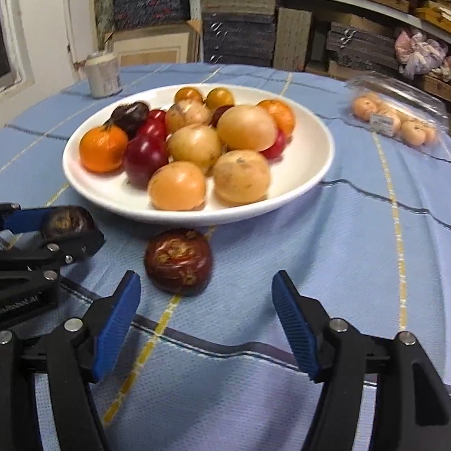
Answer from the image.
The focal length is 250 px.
Q: With the chestnut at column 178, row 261 as the reference, is the round white plate at column 308, row 156 to its left or right in the image?
Options: right | left
A: right
Q: Is the chestnut closer to the camera than the round white plate at column 308, row 156? Answer closer if so, farther if not.
Options: closer | farther
A: closer
Q: Is the width of the chestnut shorter than 0.8 inches?
Options: No | Yes
A: No
Q: For reaching the chestnut, does the round white plate at column 308, row 156 go up or down in the picture?
Options: down | up
A: down
